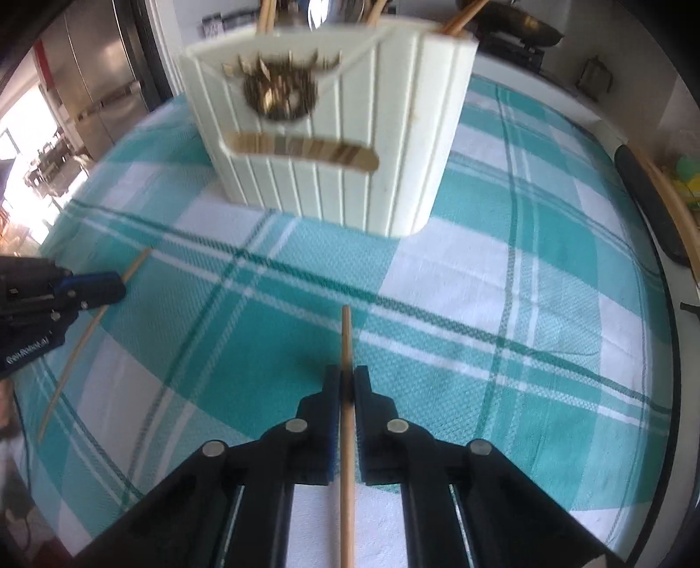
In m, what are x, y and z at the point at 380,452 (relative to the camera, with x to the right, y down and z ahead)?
(0.011, 0.046, 0.072)

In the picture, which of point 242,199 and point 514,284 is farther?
point 242,199

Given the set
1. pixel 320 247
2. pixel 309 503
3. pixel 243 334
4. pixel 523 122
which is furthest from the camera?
pixel 523 122

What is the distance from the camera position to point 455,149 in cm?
21.3

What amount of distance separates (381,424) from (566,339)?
0.484ft

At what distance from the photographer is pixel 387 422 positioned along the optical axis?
3.19 inches

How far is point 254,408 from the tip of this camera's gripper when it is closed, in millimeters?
51

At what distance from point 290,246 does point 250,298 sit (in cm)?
4.2

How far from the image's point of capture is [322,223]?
0.172 m

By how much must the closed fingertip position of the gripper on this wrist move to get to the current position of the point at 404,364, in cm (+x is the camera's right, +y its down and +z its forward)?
(2.9, -0.5, 0.4)

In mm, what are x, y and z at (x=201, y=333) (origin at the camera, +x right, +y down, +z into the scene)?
(-84, 18, 140)

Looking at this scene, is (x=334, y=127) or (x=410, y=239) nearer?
(x=334, y=127)

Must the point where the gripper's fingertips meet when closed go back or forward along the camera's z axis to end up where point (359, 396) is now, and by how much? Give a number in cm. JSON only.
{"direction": "back", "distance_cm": 3.3}

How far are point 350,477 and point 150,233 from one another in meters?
0.226

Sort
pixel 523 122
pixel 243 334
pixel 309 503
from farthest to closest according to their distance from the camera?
pixel 523 122 → pixel 243 334 → pixel 309 503

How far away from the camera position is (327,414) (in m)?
0.086

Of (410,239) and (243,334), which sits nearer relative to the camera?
(243,334)

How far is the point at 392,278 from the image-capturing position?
15.4 cm

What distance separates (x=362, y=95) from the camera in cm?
8.4

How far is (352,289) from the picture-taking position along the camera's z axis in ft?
0.495

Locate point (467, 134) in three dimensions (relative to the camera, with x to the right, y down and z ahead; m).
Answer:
(0.131, -0.181, 0.227)

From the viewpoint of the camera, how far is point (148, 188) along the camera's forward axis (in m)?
0.203

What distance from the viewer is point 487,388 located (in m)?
0.126

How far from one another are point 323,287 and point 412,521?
0.125m

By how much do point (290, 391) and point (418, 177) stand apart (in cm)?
12.4

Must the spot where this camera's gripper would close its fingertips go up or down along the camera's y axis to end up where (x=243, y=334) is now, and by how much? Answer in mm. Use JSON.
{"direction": "up", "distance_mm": 18}

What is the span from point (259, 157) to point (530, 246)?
0.642 ft
